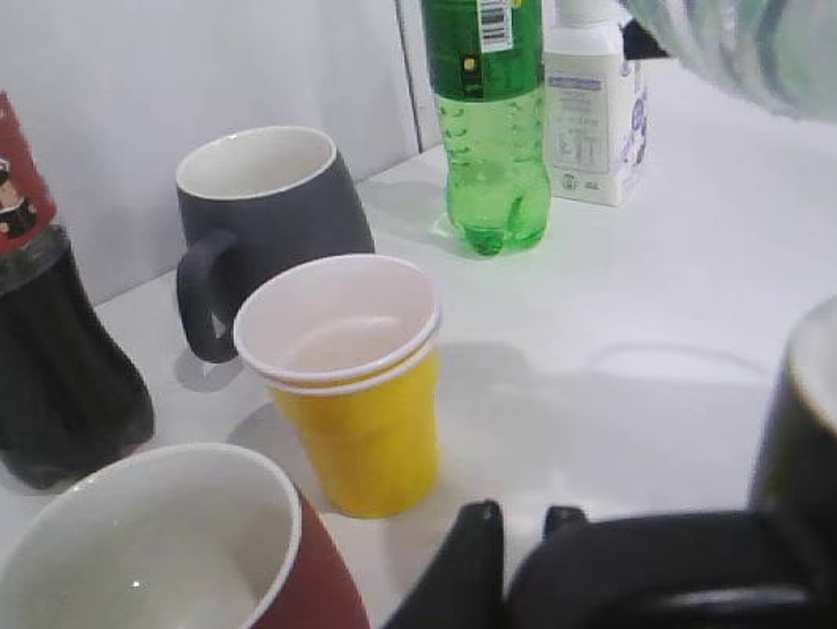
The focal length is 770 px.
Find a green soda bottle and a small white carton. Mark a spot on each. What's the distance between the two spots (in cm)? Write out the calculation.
Green soda bottle: pixel (491, 119), depth ≈ 40.0 cm
Small white carton: pixel (597, 111), depth ≈ 45.6 cm
Offset in the image plane ≈ 6.5 cm
Depth offset = 45.6 − 40.0 = 5.6 cm
Total distance = √(offset in the image plane² + depth offset²) = √(6.5² + 5.6²) = 8.6 cm
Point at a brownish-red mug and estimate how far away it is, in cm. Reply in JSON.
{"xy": [158, 618], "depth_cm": 24.6}
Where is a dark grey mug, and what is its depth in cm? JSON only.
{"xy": [259, 214], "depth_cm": 34.6}
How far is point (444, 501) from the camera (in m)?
0.309
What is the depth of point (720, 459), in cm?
31.8
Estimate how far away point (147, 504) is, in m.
0.229
